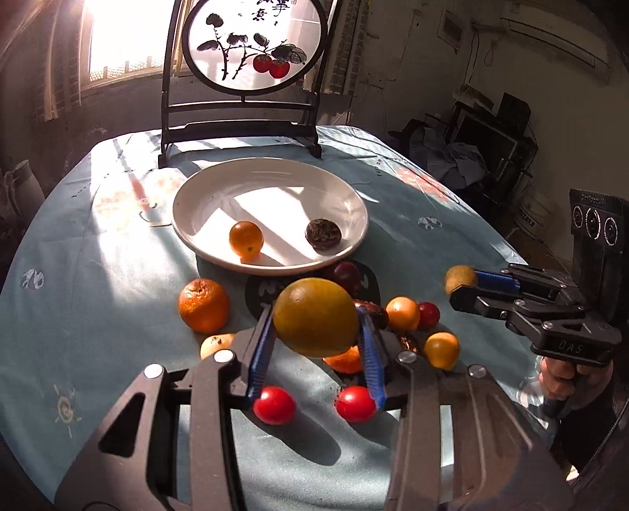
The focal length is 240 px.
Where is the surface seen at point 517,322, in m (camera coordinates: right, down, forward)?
(0.127, 0.046, 0.106)

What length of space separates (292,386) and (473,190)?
110.6 cm

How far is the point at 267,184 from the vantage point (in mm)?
373

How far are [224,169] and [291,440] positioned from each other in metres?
0.366

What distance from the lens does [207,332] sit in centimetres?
18.0

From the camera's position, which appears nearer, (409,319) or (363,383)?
(363,383)

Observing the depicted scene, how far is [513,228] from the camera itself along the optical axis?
1014mm

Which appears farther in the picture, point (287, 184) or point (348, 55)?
point (348, 55)

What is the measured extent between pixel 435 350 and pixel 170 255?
287 mm

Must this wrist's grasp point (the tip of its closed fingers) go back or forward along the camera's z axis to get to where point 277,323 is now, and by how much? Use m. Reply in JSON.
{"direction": "back", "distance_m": 0.028}

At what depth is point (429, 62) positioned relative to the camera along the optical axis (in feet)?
3.499

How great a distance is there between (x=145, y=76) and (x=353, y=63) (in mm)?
922

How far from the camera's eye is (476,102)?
1.000 metres

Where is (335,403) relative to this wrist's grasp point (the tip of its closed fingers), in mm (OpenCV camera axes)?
(16, 79, 22)

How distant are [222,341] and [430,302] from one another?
23.0 cm

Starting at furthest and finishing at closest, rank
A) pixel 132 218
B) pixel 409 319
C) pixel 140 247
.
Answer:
pixel 132 218
pixel 140 247
pixel 409 319

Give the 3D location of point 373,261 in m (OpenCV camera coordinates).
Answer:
(0.073, 0.016, 0.297)

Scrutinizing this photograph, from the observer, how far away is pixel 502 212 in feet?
3.492

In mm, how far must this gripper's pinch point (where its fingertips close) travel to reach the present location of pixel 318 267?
98

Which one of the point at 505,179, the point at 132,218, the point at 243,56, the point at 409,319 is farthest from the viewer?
the point at 505,179

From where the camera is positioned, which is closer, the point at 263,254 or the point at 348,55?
the point at 263,254

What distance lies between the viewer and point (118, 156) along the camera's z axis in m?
0.381

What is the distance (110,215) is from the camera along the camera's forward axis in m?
0.244

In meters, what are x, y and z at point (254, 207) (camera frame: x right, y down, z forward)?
(-0.084, -0.058, 0.325)

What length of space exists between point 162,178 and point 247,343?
37.6cm

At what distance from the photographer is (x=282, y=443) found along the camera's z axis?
0.132m

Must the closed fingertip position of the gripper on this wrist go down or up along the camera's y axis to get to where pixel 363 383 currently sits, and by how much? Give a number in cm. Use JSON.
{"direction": "down", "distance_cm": 7.9}
